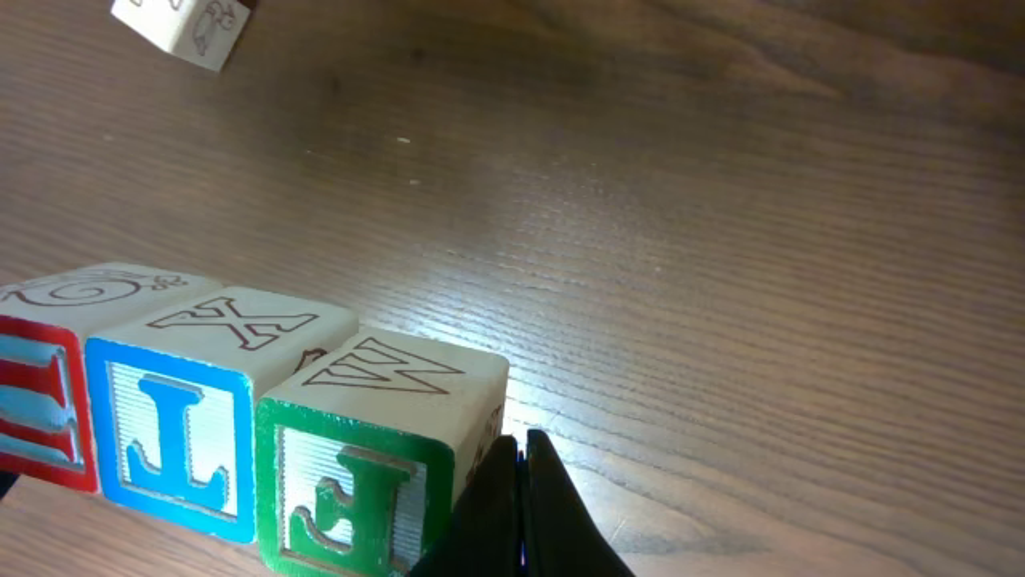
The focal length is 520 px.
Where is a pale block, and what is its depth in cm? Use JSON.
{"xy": [186, 366], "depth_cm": 8.9}
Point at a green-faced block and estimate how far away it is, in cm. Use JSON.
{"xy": [378, 425], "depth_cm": 8.2}
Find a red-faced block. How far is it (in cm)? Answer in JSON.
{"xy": [58, 306], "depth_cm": 10.0}
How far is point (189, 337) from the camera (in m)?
0.097
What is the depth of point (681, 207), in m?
0.203
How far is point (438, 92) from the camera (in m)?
0.212
